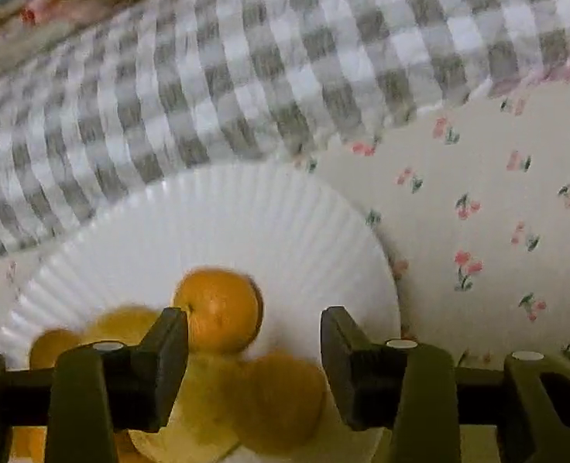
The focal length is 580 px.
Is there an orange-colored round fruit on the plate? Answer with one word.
Yes

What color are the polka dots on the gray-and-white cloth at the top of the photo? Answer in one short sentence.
The gray-and-white cloth has a checkered pattern, not polka dots.

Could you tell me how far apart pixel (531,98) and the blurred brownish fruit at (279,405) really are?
The distance is about 19.7 cm.

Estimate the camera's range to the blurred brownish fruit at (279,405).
That's 19.5 cm.

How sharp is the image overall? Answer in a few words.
Soft and somewhat blurry

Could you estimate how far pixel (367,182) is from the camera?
It's about 29.0 cm away.

